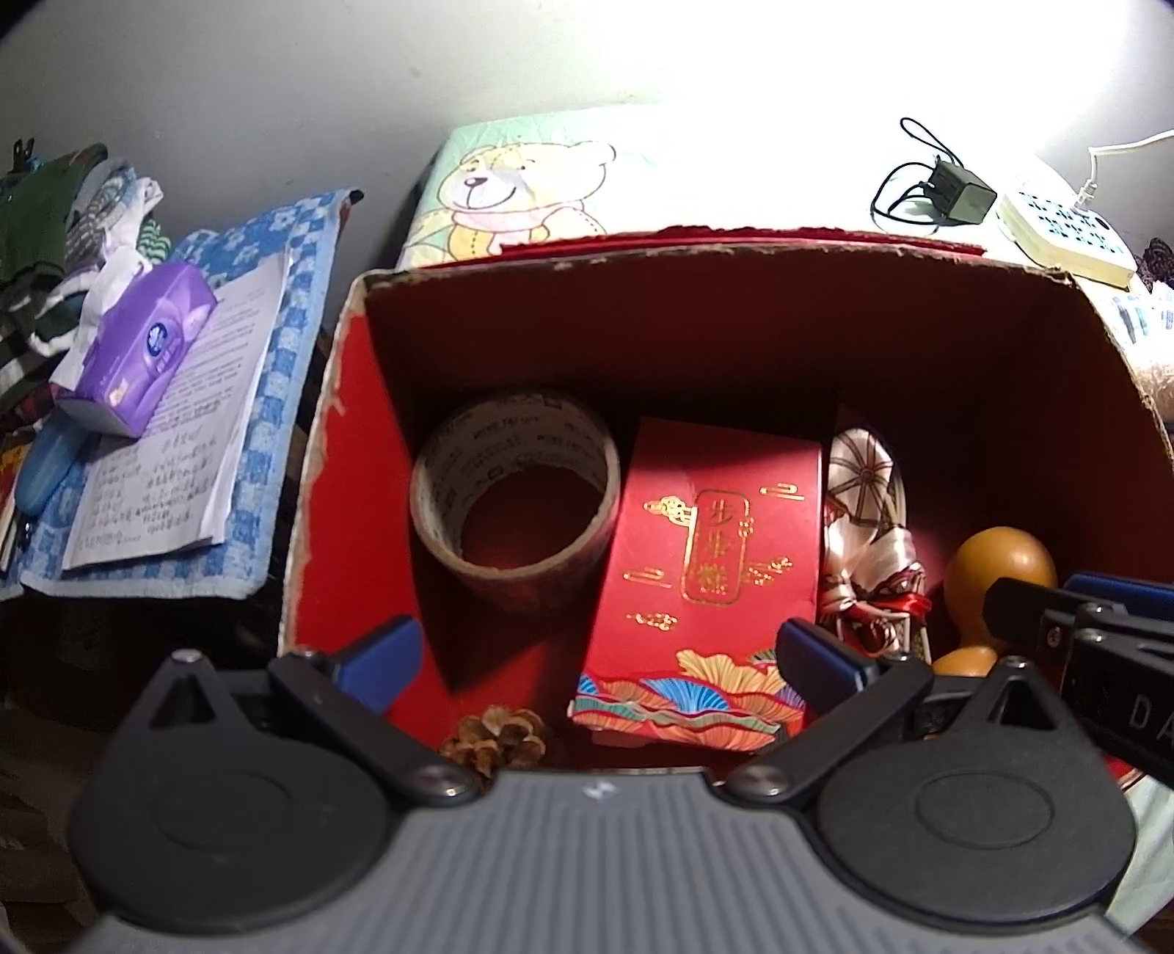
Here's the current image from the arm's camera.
> Where the notebook at pixel <177, 426> is the reference, is the open red cardboard box at pixel <720, 254> right or left of it in the photo?
Right
> Would a robot that picked up the notebook at pixel <177, 426> and carried it to the red gift packet at pixel <712, 558> need to move it farther from the camera or closer to the camera?
Closer
> Measured from the camera, is the pine cone at pixel <500, 738> closer or farther than the notebook at pixel <177, 426>?
Closer
